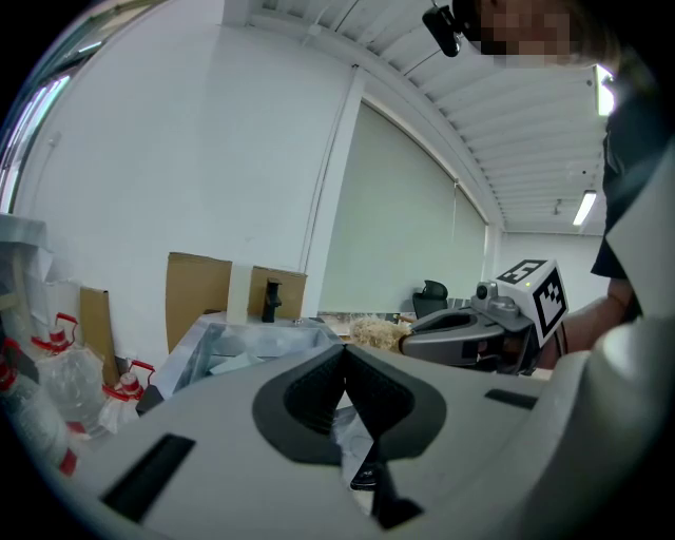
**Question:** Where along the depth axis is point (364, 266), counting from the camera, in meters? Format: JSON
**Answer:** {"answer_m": 1.149}

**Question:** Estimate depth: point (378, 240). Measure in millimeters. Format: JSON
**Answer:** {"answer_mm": 1200}

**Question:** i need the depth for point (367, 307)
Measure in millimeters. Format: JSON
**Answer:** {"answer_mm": 1186}

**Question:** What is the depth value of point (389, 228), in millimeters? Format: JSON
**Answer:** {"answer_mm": 1255}

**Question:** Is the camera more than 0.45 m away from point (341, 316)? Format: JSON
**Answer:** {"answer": true}

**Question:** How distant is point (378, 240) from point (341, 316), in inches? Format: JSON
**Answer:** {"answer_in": 24.9}

